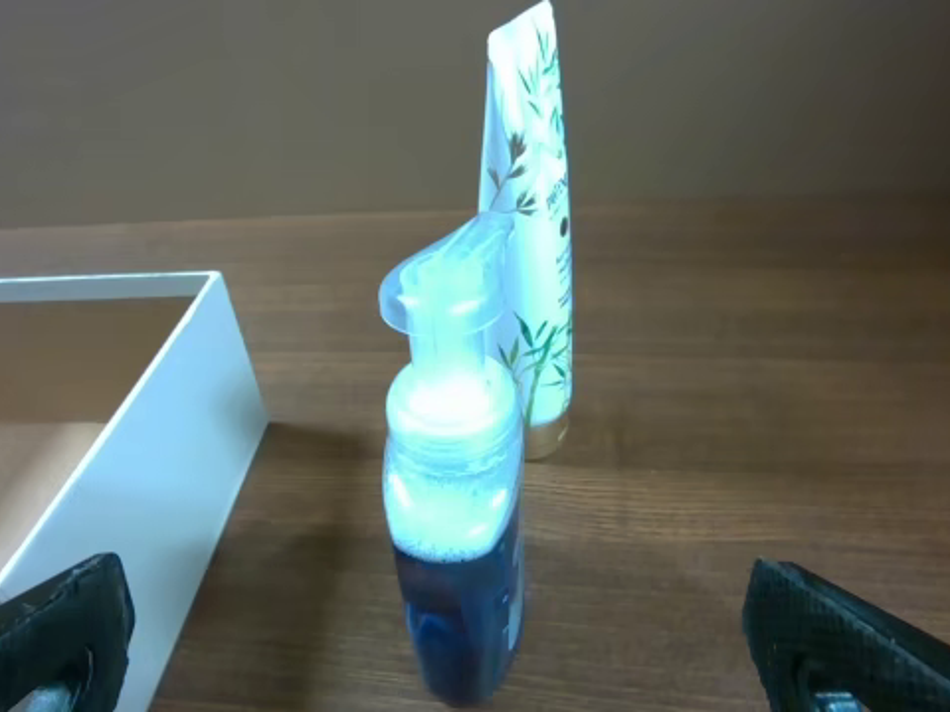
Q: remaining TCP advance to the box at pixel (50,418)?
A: around 26.8 cm
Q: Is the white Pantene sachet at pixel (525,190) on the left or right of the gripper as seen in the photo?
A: right
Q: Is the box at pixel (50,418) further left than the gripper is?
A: yes
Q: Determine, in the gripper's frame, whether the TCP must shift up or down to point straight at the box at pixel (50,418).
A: down
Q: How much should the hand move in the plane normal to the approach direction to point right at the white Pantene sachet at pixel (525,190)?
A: 2.6 cm to the right, then 2.6 cm up
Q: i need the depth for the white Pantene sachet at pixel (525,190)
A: around 24.5 cm
